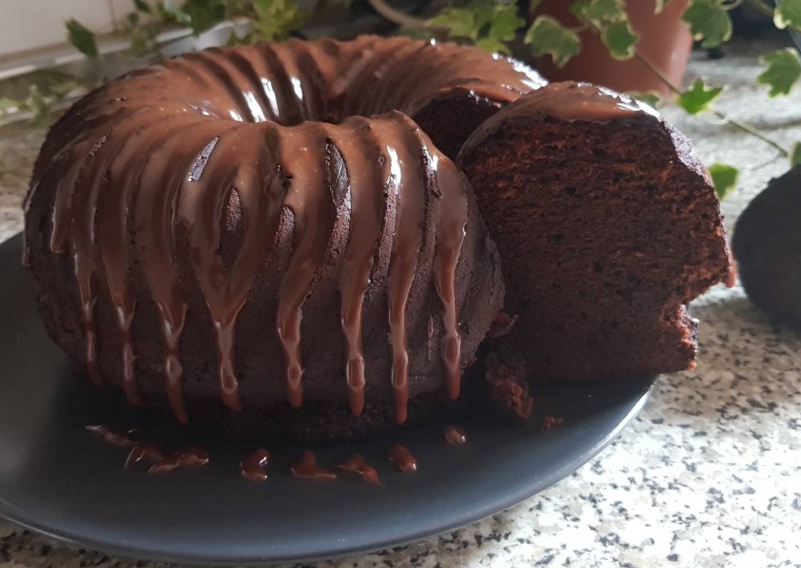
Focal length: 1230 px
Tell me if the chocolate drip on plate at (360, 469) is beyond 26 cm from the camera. yes
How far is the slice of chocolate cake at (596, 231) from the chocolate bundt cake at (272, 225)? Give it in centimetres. approx 12.7 cm
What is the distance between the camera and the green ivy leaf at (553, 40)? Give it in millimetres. Somewhere near 635 mm.
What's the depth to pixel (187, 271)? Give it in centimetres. Depth: 42.5 cm.
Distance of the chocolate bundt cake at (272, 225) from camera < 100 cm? yes
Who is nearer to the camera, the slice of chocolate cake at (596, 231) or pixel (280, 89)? The nearer one is the slice of chocolate cake at (596, 231).
